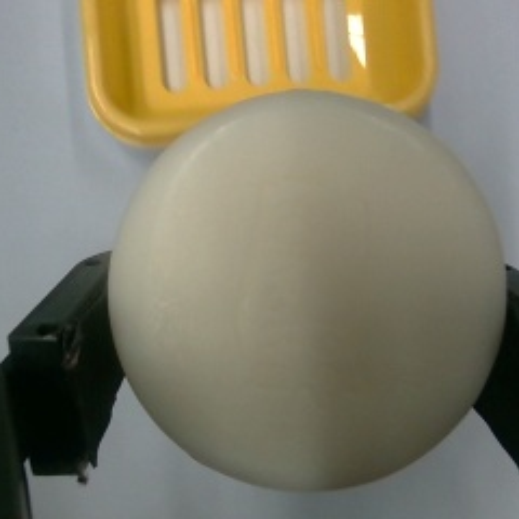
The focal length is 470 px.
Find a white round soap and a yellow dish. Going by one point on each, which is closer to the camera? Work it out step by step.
White round soap: pixel (308, 288), depth ≈ 5.9 cm
Yellow dish: pixel (187, 57), depth ≈ 19.5 cm
Compare the depths: 5.9 < 19.5
Closer: white round soap
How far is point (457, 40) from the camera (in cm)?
21.3
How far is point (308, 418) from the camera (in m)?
0.06
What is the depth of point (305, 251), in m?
0.06
